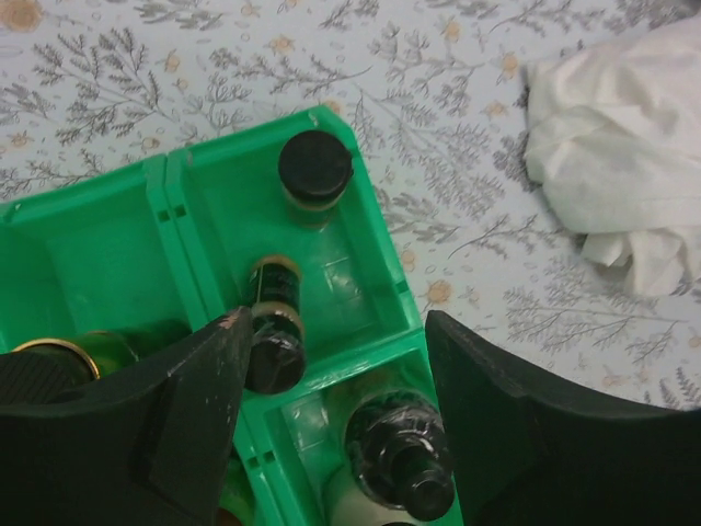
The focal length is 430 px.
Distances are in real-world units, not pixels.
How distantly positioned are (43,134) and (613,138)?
0.438m

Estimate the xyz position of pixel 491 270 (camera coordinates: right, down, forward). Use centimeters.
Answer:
(12.3, 0.3, 35.5)

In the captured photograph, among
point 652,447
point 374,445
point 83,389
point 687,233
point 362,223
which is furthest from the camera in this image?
point 687,233

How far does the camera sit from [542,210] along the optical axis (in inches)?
14.30

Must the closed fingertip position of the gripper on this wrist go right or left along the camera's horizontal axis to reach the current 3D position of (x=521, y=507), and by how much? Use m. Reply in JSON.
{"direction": "right", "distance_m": 0.032}

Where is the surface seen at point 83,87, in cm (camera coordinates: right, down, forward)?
(-20.2, -14.1, 33.2)

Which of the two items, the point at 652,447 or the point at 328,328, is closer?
the point at 652,447

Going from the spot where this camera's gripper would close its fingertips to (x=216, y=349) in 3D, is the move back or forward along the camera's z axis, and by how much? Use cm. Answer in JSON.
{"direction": "back", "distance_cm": 3.8}

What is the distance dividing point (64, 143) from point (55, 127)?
0.046ft

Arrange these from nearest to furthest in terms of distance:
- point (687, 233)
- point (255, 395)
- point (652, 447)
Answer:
point (652, 447), point (255, 395), point (687, 233)

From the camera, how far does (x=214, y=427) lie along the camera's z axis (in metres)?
0.110

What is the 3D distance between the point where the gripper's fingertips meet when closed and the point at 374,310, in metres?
0.192

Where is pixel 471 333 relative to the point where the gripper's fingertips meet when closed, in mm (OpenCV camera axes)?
(37, 0, -32)

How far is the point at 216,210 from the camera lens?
332 millimetres

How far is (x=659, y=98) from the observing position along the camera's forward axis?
12.31 inches

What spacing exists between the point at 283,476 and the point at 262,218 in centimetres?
18.4

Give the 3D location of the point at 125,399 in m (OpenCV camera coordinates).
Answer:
(-0.036, 0.022, 0.072)

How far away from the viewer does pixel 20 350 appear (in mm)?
162

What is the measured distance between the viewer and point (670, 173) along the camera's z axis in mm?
308

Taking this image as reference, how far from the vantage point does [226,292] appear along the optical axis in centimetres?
27.4

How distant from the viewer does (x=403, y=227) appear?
0.350 metres

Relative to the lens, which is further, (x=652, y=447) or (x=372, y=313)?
(x=372, y=313)

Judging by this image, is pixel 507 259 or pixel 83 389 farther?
pixel 507 259

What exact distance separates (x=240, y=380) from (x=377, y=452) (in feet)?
0.359

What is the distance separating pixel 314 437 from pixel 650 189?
30.8 cm

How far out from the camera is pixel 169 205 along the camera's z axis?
25.4 centimetres

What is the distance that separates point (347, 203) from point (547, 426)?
0.828 ft
